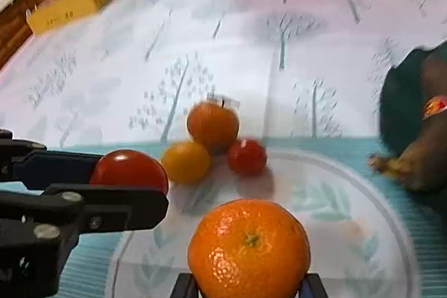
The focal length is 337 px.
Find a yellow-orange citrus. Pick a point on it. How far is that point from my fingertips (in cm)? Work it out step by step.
Where the fingertips would meet: pixel (250, 287), depth: about 12.9 cm
Yellow-orange citrus: pixel (185, 161), depth: about 22.7 cm
Forward = object depth - fingertip depth = 22.7 - 12.9 = 9.8 cm
Right of the fingertips: about -4.4 cm
Down from the fingertips: about -5.9 cm
Total distance = sqrt(forward^2 + right^2 + down^2) = sqrt(9.8^2 + (-4.4)^2 + (-5.9)^2) = 12.3 cm
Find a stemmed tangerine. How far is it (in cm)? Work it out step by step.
Position in the image: (212, 124)
Edges: (198, 143), (228, 106)
Apparent size = sqrt((228 - 198)^2 + (143 - 106)^2) = 48 px
True size: about 3.4 cm
Distance from the camera = focal length * true size / apparent size = 337 * 3.4 / 48 = 23.9 cm
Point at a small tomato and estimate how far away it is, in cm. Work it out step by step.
Position in the image: (247, 156)
Edges: (226, 158), (267, 158)
Apparent size = 267 - 226 = 41 px
True size: about 2.8 cm
Distance from the camera = focal length * true size / apparent size = 337 * 2.8 / 41 = 23.0 cm
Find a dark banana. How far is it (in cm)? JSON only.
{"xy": [439, 141], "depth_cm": 17.9}
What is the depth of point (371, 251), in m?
0.194
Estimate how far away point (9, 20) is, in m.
1.074
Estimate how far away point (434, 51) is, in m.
0.246
